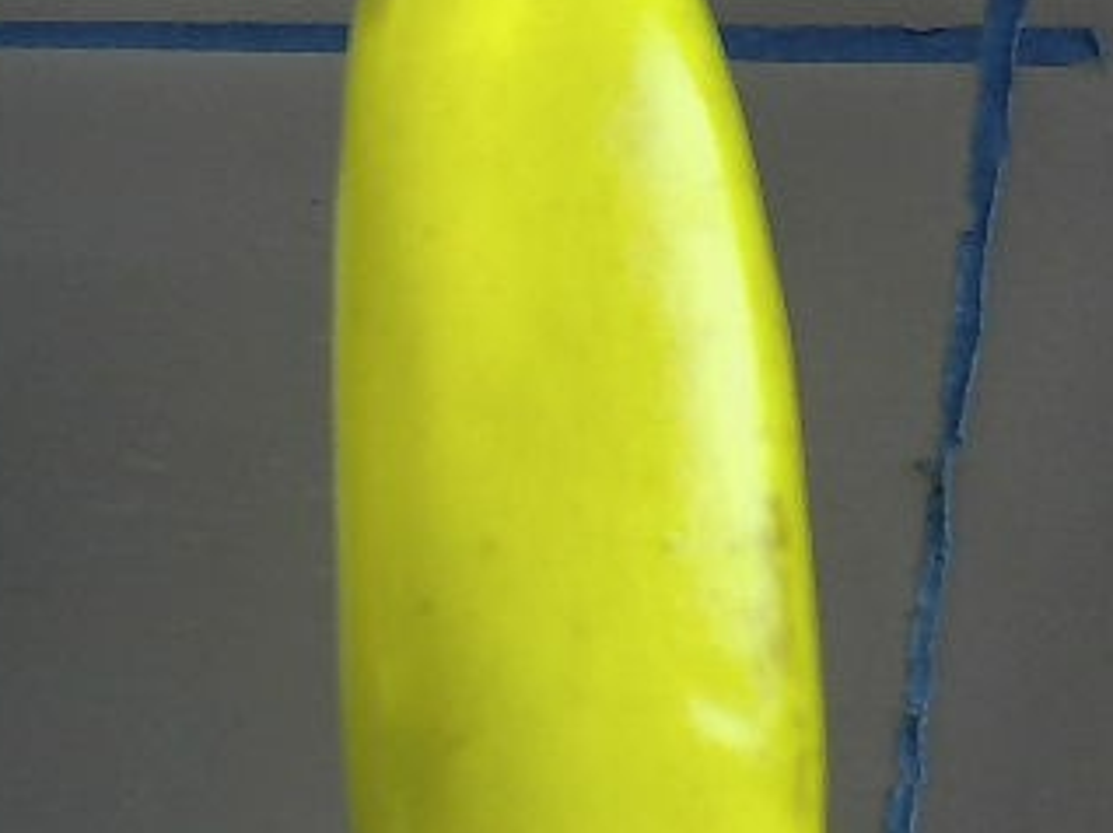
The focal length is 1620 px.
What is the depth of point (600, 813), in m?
0.108
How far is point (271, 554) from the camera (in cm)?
51.7
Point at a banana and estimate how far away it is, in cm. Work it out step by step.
Pixel: (572, 509)
Opposite edges: (339, 474), (800, 452)
Apparent size = sqrt((800 - 339)^2 + (474 - 452)^2) = 462 px
True size ≈ 3.4 cm
Distance from the camera = focal length * true size / apparent size = 1620 * 3.4 / 462 = 11.9 cm
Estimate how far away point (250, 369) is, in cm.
53.1
